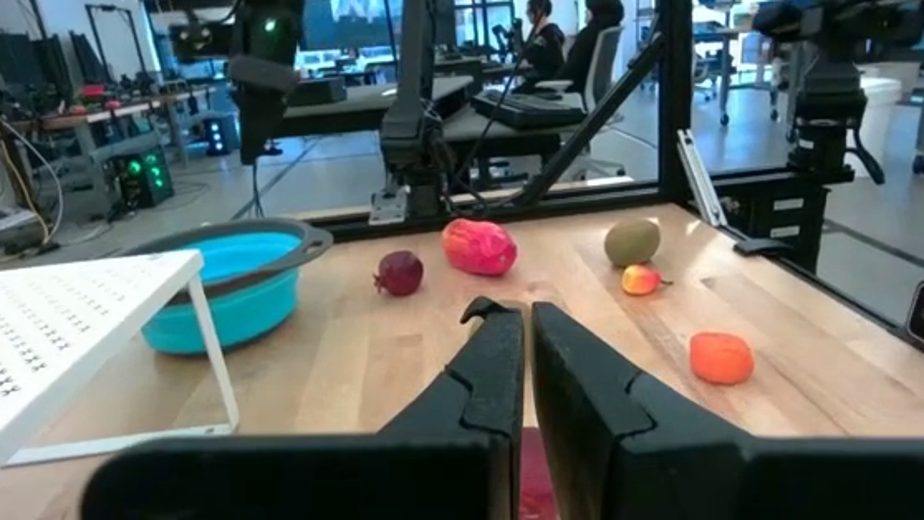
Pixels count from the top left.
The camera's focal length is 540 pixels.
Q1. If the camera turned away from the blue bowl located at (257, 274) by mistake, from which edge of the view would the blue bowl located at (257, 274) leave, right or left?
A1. Left

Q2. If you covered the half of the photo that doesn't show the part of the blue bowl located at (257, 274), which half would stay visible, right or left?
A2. Left

